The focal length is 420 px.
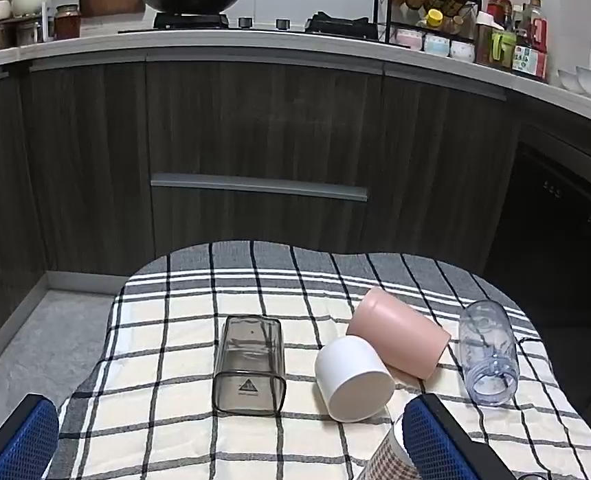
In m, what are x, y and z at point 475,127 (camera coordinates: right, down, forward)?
(0.498, -0.312, 1.059)

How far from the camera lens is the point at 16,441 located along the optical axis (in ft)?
0.23

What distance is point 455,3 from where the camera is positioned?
125.6 centimetres

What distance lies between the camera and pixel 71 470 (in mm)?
285

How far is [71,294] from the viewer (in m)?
1.28

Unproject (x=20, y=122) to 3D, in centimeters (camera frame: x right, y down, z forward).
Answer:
(-75.8, -35.5, 97.8)

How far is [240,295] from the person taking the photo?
21.98 inches

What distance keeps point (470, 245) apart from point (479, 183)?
0.20 metres

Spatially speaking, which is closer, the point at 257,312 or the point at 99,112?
the point at 257,312

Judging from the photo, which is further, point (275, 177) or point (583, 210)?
point (275, 177)

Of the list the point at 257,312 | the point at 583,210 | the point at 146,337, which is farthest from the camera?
the point at 583,210

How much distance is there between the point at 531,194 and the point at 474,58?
0.56m

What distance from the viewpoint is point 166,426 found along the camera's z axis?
35.0 cm

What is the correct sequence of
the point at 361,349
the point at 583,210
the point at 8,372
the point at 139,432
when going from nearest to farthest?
the point at 139,432, the point at 361,349, the point at 583,210, the point at 8,372

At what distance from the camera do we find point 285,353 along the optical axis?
18.41 inches

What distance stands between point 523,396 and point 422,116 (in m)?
0.80

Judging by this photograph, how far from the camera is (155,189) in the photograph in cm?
111.9

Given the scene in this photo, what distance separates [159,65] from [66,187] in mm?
459

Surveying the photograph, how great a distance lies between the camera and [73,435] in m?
0.32

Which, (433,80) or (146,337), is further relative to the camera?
(433,80)

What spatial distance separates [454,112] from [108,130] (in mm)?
926

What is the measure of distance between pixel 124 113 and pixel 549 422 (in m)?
1.11

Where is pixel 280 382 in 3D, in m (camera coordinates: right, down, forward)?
(-0.014, 0.147, 0.419)
